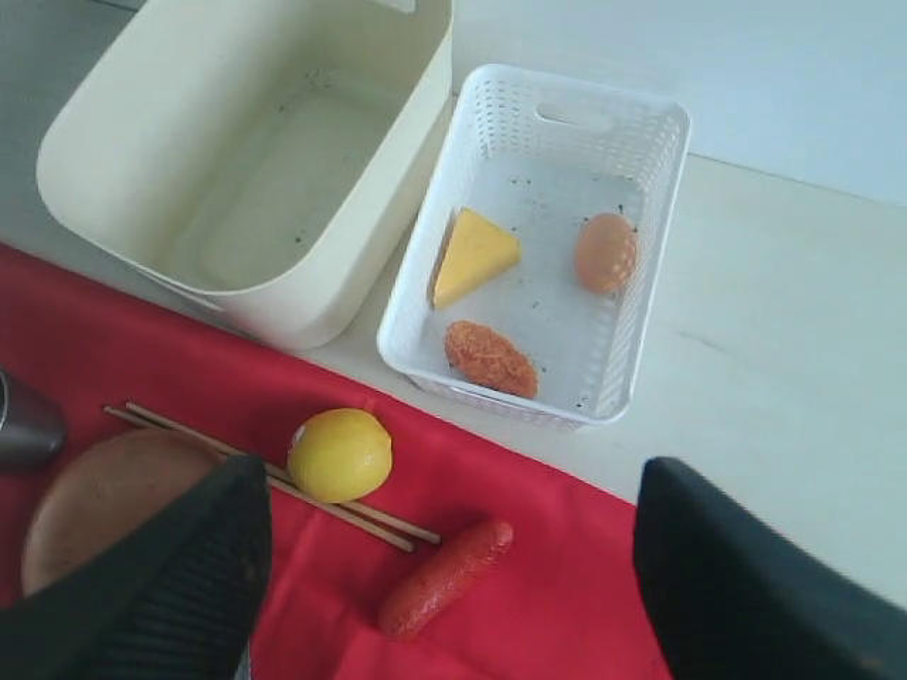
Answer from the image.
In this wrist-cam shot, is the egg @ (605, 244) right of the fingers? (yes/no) yes
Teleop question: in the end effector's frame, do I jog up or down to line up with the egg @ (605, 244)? down
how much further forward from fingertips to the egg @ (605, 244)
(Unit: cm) 34.8
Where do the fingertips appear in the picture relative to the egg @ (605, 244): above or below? below
